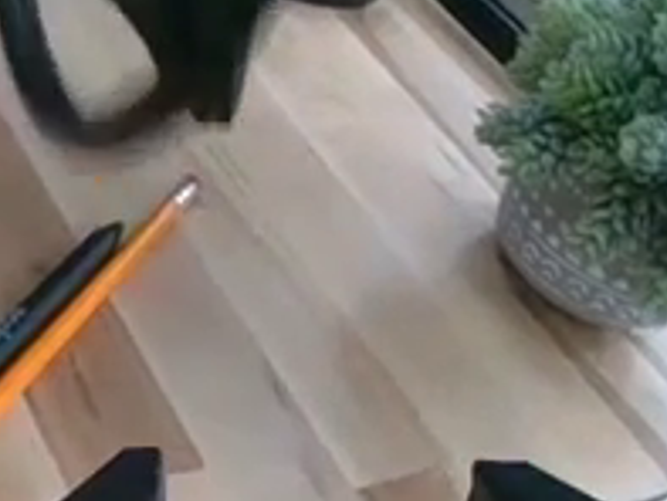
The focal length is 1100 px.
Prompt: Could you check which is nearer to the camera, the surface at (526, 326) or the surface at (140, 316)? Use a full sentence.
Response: For the surface at (526, 326) versus the surface at (140, 316), closer to the camera is the surface at (140, 316).

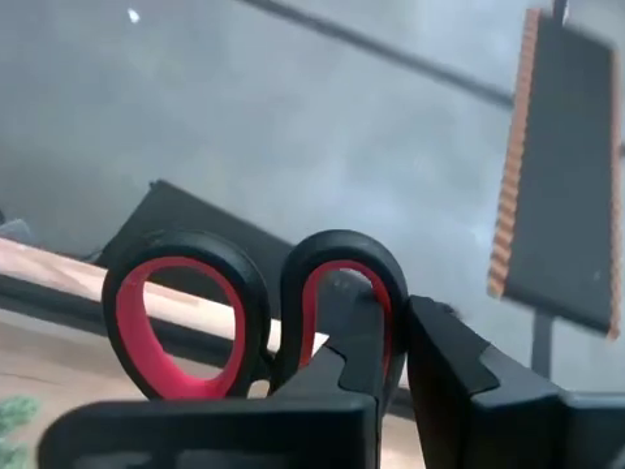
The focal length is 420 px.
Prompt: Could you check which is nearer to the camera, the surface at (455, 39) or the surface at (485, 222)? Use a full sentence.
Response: For the surface at (455, 39) versus the surface at (485, 222), closer to the camera is the surface at (485, 222).

